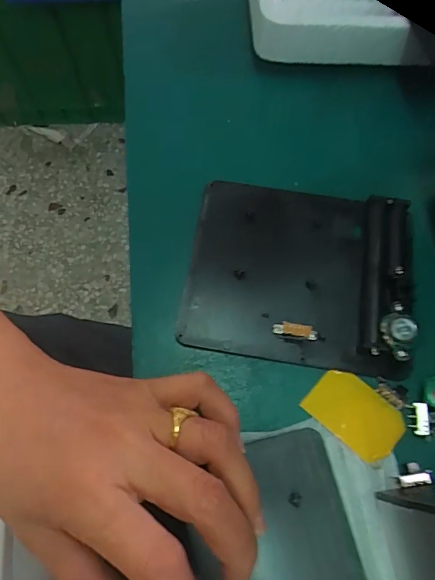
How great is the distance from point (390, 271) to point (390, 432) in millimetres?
88

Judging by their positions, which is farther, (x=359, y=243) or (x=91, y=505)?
(x=359, y=243)

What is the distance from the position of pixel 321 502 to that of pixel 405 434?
57 mm

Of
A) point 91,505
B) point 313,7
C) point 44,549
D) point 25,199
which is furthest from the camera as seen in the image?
point 25,199

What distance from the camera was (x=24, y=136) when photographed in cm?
119.0

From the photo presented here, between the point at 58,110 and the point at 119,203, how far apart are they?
1.078 feet

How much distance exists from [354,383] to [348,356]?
15 millimetres

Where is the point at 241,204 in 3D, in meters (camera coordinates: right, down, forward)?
(0.015, -0.053, 0.265)

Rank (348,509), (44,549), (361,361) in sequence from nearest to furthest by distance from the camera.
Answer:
(44,549), (348,509), (361,361)

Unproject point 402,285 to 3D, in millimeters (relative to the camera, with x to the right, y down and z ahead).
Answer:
(105, -2, 244)

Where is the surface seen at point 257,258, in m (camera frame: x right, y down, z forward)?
(0.024, -0.019, 0.256)

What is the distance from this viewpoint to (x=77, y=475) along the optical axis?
16.7 centimetres

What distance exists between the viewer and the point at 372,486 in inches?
8.50

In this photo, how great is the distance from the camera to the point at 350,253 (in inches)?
10.20

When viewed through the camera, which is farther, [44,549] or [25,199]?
[25,199]

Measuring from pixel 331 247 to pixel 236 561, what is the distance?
0.569ft

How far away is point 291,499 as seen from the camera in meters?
0.211

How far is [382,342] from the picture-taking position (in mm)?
229

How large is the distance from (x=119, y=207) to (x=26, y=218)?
0.242 metres

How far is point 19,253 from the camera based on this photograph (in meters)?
1.089

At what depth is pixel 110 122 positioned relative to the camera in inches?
48.74

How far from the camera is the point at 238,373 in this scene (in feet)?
0.782

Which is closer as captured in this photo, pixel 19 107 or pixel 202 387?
pixel 202 387
